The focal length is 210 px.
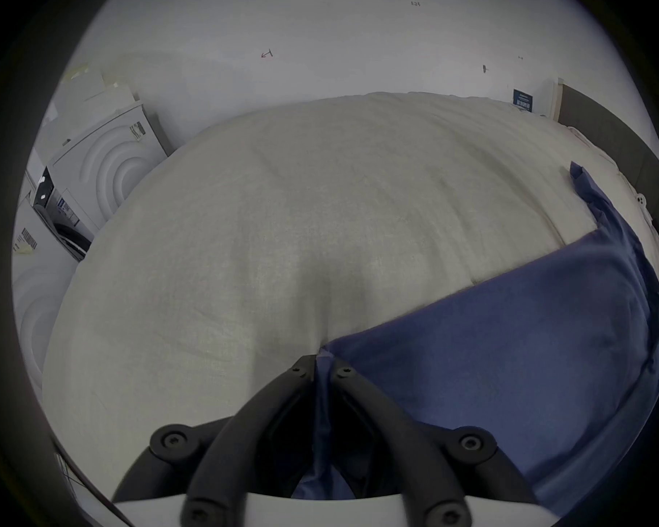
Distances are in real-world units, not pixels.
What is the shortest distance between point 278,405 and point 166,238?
23.3 cm

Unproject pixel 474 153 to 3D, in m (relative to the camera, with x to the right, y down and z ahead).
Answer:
(0.194, -0.149, 0.205)

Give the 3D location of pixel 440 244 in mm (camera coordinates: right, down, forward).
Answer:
(77, -14, 130)

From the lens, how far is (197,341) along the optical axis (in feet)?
0.373

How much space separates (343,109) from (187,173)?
376 mm

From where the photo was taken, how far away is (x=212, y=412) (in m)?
0.085

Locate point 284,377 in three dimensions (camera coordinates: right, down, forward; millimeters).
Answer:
(-19, 48, 76)

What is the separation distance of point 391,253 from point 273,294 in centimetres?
8.1

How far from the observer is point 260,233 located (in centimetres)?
16.2

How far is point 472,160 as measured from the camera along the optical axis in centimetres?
19.3

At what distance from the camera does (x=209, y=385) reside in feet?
0.313

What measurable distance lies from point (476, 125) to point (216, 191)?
0.483m

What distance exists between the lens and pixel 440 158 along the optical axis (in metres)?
0.198

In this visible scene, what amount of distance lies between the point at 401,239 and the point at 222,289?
0.133m

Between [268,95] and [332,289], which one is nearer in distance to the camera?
[332,289]

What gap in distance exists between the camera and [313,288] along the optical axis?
0.125 meters

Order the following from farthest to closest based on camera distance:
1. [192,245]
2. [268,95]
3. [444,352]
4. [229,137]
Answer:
[268,95] → [229,137] → [192,245] → [444,352]

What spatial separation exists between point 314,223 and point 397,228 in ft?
0.209

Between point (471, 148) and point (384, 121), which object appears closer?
point (471, 148)

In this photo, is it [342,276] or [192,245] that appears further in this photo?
[192,245]

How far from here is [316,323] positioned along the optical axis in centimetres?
11.1

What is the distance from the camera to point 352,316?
0.363 feet

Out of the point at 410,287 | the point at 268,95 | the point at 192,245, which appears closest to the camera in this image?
the point at 410,287
